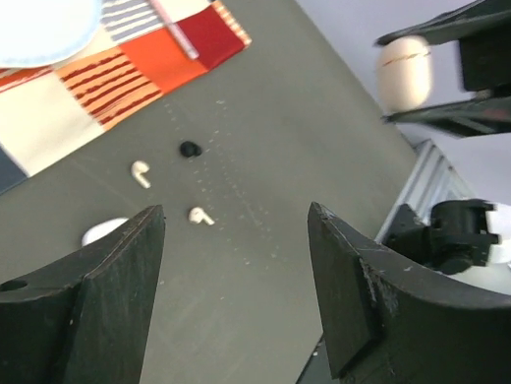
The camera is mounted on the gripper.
Compute the lateral displacement of the white earbud seen at [141, 168] from the center of the fingertips. Report lengths in cm. A rough figure will do. Tell me briefly.
That's 10 centimetres left.

Still short of the white earbud seen at [141, 168] after the jaws advance 10 centimetres straight ahead?
Yes

